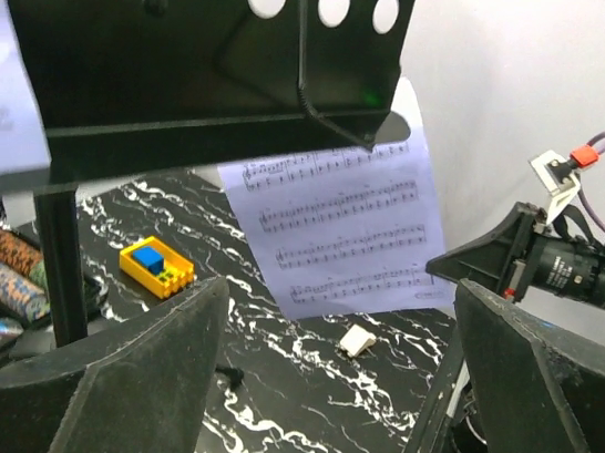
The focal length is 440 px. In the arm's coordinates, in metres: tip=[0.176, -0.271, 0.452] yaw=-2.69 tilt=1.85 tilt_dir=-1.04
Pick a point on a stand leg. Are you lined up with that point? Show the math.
Stand leg: at (55, 209)
Spot straight below the gripper: below the picture
Offset right in the picture ~ -0.138 m
Offset up in the picture ~ 0.079 m
Picture right, in the arm's axes = (cos(yaw), sin(yaw)) = (cos(-2.69), sin(-2.69)) = (-0.900, -0.436)
Picture up, in the arm's axes = (-sin(yaw), cos(yaw)) = (0.436, -0.900)
Move = offset right * picture right + offset up * picture up = -0.138 * (-0.900, -0.436) + 0.079 * (0.436, -0.900) = (0.159, -0.011) m
New position = tip + move = (0.176, -0.271) + (0.159, -0.011) = (0.335, -0.282) m
Length of the move = sqrt(0.159**2 + (-0.011)**2) = 0.159 m
Lined up (within 0.02 m)? 0.159 >= 0.02, so no
